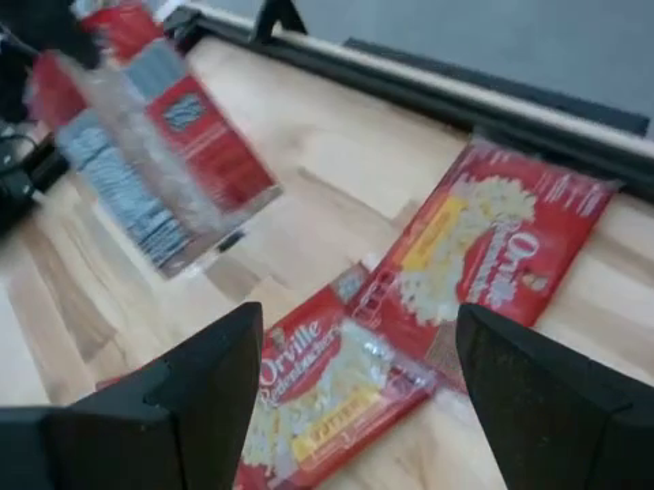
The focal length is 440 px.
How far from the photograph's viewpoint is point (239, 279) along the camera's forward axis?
375mm

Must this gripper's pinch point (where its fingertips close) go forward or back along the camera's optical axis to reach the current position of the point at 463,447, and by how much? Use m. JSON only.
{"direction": "forward", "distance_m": 0.140}

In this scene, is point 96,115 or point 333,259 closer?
point 96,115

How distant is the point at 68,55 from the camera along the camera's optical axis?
10.95 inches

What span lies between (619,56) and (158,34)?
1.59m

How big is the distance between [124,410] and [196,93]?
0.27 metres

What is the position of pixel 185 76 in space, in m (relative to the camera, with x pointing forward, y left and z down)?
(0.293, 0.094, -0.112)

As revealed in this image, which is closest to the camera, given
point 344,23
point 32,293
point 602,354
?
point 602,354

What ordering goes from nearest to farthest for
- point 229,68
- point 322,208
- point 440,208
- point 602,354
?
point 602,354
point 440,208
point 322,208
point 229,68

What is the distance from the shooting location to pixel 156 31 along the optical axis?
0.29m

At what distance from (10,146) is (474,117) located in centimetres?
62.1

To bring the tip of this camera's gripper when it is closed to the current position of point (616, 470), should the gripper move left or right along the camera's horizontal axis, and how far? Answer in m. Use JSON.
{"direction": "right", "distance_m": 0.030}

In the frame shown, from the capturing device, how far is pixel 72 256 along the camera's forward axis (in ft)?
1.58

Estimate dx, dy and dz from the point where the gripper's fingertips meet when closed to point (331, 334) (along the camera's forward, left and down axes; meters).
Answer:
(0.188, 0.006, 0.040)

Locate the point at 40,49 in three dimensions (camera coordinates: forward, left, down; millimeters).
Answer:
(280, 183, -125)

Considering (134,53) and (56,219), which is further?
(56,219)

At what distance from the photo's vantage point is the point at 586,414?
0.07 meters

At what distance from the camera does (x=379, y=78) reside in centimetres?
43.3

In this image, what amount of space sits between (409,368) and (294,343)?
0.08 meters

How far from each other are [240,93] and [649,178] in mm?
430

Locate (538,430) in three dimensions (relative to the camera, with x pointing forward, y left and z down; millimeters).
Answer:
(77, -37, 32)

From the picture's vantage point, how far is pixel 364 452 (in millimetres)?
267

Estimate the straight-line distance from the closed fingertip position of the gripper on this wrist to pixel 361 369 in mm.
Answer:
181

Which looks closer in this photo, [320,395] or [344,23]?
[320,395]

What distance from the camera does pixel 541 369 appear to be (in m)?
0.07

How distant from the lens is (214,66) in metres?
0.60

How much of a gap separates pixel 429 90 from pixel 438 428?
0.916 ft
